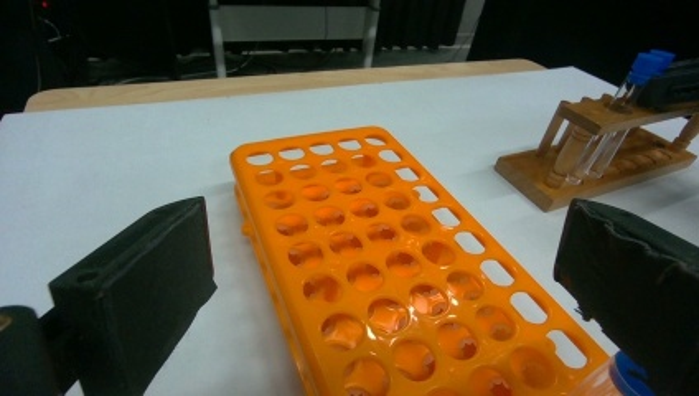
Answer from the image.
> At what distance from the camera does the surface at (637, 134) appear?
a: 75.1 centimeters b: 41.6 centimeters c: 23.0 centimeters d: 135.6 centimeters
b
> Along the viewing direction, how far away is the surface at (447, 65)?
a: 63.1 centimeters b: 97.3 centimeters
a
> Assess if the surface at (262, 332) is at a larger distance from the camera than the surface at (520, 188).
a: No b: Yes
a
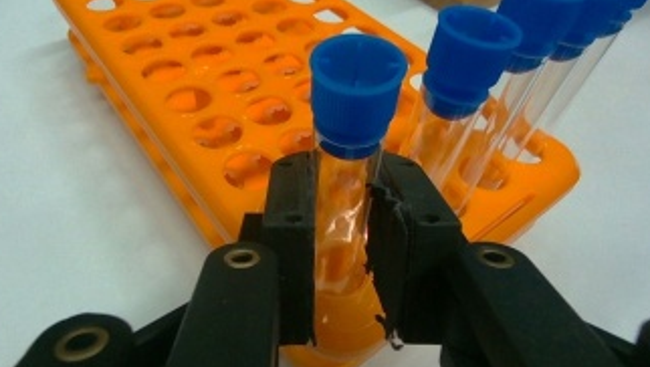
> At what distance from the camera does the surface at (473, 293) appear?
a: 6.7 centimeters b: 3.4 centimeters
a
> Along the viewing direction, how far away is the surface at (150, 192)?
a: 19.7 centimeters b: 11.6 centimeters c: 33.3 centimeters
a
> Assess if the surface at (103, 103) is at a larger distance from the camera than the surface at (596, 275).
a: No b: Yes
b
